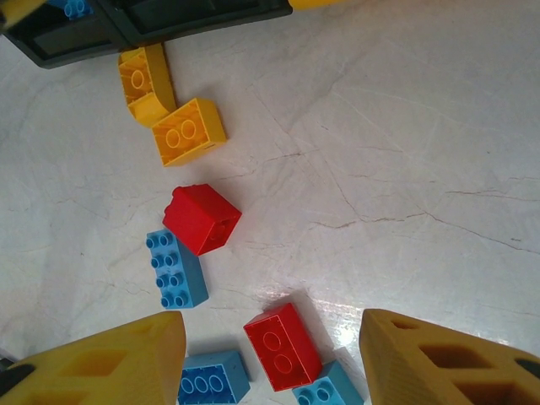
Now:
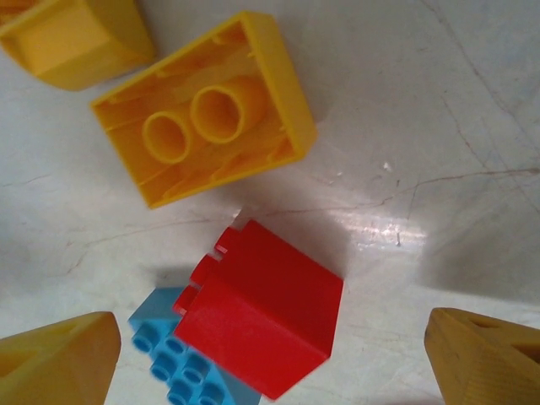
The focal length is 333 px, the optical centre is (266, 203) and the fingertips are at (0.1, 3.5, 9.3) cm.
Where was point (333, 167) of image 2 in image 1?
[235, 156]
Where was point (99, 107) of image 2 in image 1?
[153, 128]
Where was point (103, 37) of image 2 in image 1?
[159, 106]
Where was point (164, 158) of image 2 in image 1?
[171, 146]
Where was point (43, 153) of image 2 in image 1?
[130, 158]
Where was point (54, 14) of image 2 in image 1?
[147, 99]
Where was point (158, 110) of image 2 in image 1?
[171, 128]
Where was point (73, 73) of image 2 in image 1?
[148, 120]
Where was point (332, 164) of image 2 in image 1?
[235, 155]
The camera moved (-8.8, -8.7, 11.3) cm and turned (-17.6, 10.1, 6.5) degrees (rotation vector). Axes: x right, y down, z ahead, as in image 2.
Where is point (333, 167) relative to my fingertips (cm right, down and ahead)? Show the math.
Match in image 1: (235, 156)
Lens distortion: small
With the camera's turn undone = (235, 156) rotated by (17.6, -10.1, -6.5) degrees = (155, 47)
Shift in x = 155 - 333 = -178 px
Pixels from centre = 155 - 266 = -111 px
Depth = (focal length * move right - pixels from centre * move ahead) / shift = (333 * (-8.8) - (-111) * 11.3) / (-178) = (-2930.4 - (-1254.3)) / (-178) = -1676.1 / (-178) = 9.4 cm
Right of the camera = (x - centre x) * depth / focal length = (333 - 266) * 9.4 / 333 = 1.9 cm
Down from the camera = (y - centre y) * depth / focal length = (167 - 203) * 9.4 / 333 = -1.0 cm
From the fingertips = (right, down, depth) - fingertips = (1.9, -1.0, 9.4) - (0.1, 3.5, 9.3) = (1.8, -4.5, 0.1) cm
Would the fingertips close on that exact spot? no
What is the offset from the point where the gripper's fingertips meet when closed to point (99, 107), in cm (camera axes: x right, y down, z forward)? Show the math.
Match in image 1: (153, 128)
Lens distortion: small
With the camera's turn undone = (153, 128) rotated by (17.6, -10.1, -6.5) degrees = (45, 16)
Shift in y = 16 - 107 = -91 px
Pixels from centre = 16 - 203 = -187 px
Depth = (focal length * move down - pixels from centre * move ahead) / shift = (333 * (-8.7) - (-187) * 11.3) / (-91) = (-2897.1 - (-2113.1)) / (-91) = -784 / (-91) = 8.6 cm
Right of the camera = (x - centre x) * depth / focal length = (99 - 266) * 8.6 / 333 = -4.3 cm
Down from the camera = (y - centre y) * depth / focal length = (107 - 203) * 8.6 / 333 = -2.5 cm
From the fingertips = (right, down, depth) - fingertips = (-4.3, -2.5, 8.6) - (0.1, 3.5, 9.3) = (-4.4, -6.0, -0.7) cm
Would the fingertips close on that exact spot? no
